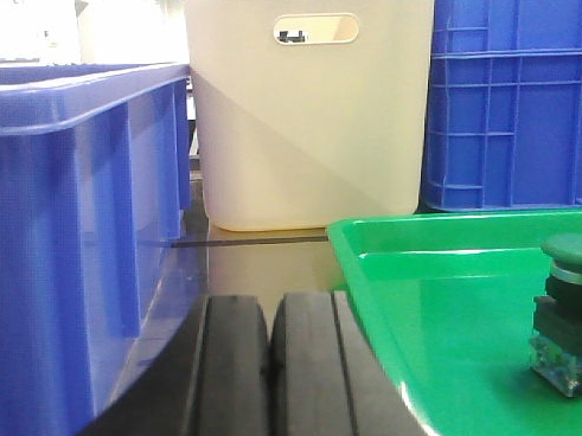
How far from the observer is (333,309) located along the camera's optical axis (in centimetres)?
10.3

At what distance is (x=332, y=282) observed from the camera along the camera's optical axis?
467 millimetres

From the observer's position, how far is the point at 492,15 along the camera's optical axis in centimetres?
56.8

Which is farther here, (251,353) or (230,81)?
(230,81)

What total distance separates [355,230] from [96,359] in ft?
0.91

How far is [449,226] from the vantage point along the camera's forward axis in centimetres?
51.8

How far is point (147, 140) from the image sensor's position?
0.41 m

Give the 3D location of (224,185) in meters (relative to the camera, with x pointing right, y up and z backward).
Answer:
(-0.066, 0.032, -0.573)

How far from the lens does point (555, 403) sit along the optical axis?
0.30 m

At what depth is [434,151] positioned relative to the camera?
621 mm

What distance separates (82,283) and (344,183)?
37.8 cm

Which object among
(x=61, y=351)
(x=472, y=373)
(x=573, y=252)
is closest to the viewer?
(x=61, y=351)

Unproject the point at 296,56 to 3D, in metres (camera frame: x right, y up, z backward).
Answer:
(0.006, 0.148, -0.528)

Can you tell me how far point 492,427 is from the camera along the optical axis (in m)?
0.28

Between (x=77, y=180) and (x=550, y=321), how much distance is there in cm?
23.9

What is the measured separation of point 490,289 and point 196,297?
0.718 ft

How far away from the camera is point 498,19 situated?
569 millimetres

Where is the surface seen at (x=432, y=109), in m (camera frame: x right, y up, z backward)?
(0.147, 0.114, -0.611)

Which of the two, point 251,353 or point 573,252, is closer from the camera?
point 251,353

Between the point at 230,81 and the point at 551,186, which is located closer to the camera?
the point at 230,81

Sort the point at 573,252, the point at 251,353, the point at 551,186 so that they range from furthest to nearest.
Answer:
the point at 551,186 > the point at 573,252 > the point at 251,353

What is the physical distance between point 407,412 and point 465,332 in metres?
0.31

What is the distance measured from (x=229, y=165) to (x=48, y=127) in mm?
374
